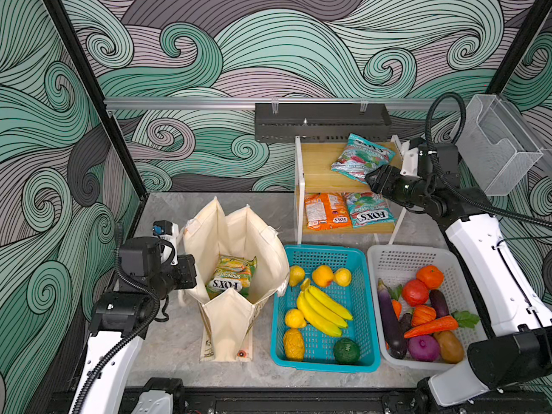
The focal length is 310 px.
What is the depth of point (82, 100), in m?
0.909
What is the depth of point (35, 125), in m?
0.727
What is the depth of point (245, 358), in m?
0.834
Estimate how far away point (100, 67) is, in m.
0.900
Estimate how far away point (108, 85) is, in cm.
94.0
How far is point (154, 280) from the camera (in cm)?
56.1
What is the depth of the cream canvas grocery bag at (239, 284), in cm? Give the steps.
True size ~ 41.9 cm
Edge pixels: (230, 208), (248, 361)
Size in pixels = sqrt((248 - 230)**2 + (361 - 208)**2) = 154 px
Depth = focal length * true size / size in pixels = 310 * 41.9 / 154 = 84.3 cm
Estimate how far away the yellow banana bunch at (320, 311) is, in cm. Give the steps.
True size ~ 9.4 cm
Edge pixels: (309, 323), (330, 299)
Size in pixels = sqrt((330 - 309)**2 + (323 - 299)**2) = 32 px
Depth = focal length * true size / size in pixels = 310 * 9.4 / 32 = 91.1 cm
